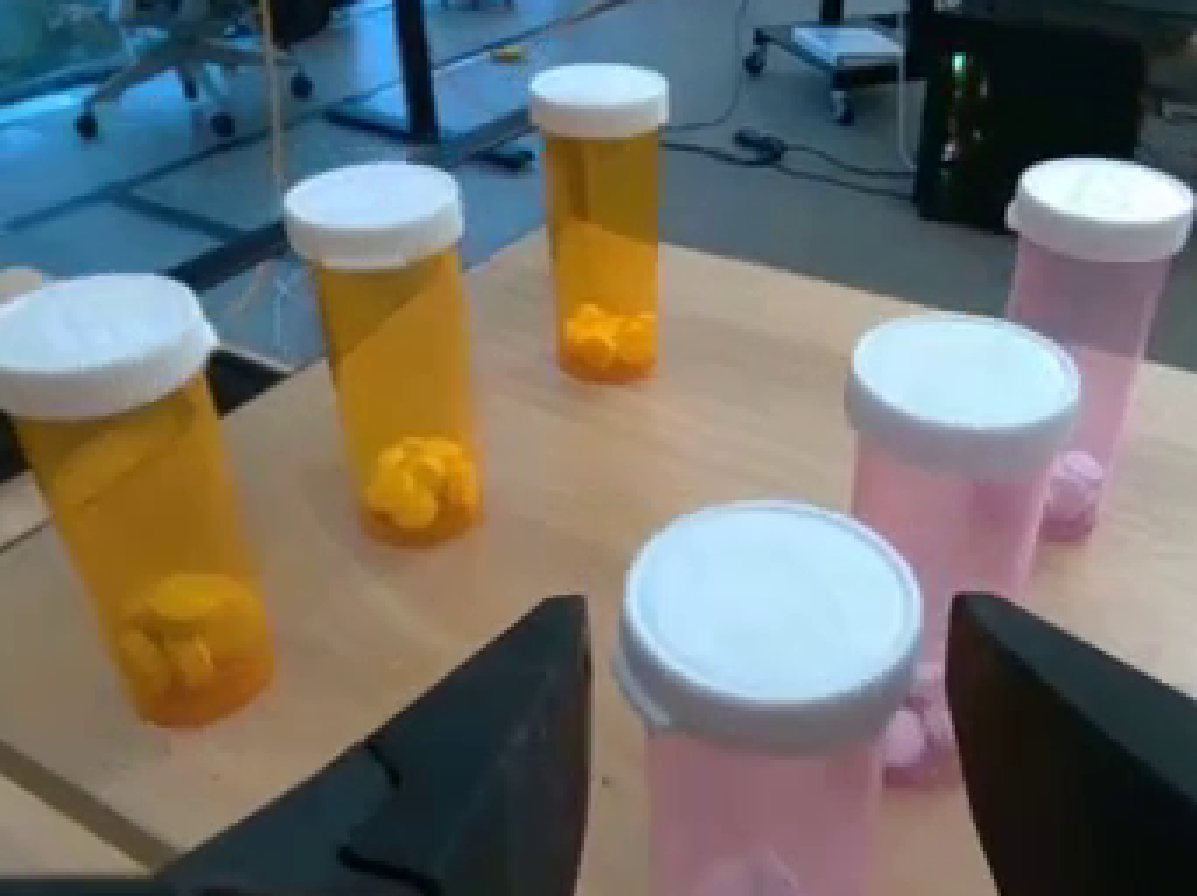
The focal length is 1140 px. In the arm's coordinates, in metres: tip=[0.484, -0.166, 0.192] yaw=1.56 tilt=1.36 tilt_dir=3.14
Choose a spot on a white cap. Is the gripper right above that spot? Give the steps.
White cap: pixel (771, 617)
Spot straight below the gripper: (792, 638)
Offset right in the picture ≈ -0.002 m
Offset up in the picture ≈ -0.005 m
Picture right, in the arm's axes = (cos(yaw), sin(yaw)) = (cos(1.56), sin(1.56)) = (0.011, 1.000)
Picture up, in the arm's axes = (-sin(yaw), cos(yaw)) = (-1.000, 0.011)
Move = offset right × picture right + offset up × picture up = -0.002 × (0.011, 1.000) + (-0.005) × (-1.000, 0.011) = (0.005, -0.002) m
Target = tip + move = (0.484, -0.166) + (0.005, -0.002) = (0.489, -0.168) m
Length of the move = √(0.005² + (-0.002)²) = 0.005 m
Lined up (within 0.02 m)? 0.005 < 0.02, so yes
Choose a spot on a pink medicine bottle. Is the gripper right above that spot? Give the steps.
Pink medicine bottle: pixel (957, 386)
Spot straight below the gripper: (792, 638)
Offset right in the picture ≈ 0.022 m
Offset up in the picture ≈ 0.031 m
Picture right, in the arm's axes = (cos(yaw), sin(yaw)) = (cos(1.56), sin(1.56)) = (0.011, 1.000)
Picture up, in the arm's axes = (-sin(yaw), cos(yaw)) = (-1.000, 0.011)
Move = offset right × picture right + offset up × picture up = 0.022 × (0.011, 1.000) + 0.031 × (-1.000, 0.011) = (-0.031, 0.022) m
Target = tip + move = (0.484, -0.166) + (-0.031, 0.022) = (0.453, -0.144) m
Length of the move = √((-0.031)² + 0.022²) = 0.038 m
Lined up (within 0.02 m)? 0.038 ≥ 0.02, so no
